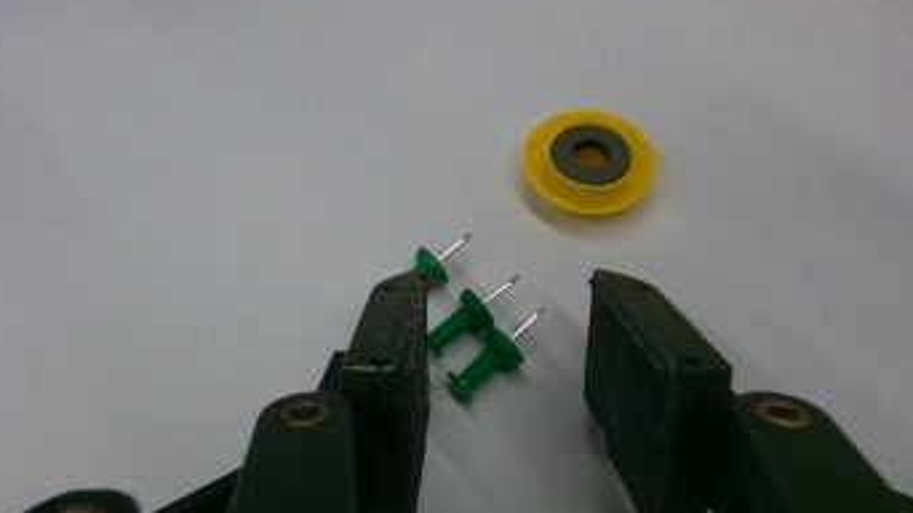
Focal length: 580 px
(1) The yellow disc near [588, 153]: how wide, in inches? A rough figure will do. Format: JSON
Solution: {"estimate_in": 1}
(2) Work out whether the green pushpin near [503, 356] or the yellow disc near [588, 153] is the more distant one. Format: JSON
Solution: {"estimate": "yellow disc"}
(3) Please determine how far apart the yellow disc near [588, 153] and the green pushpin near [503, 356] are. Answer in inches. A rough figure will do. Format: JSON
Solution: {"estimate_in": 2}
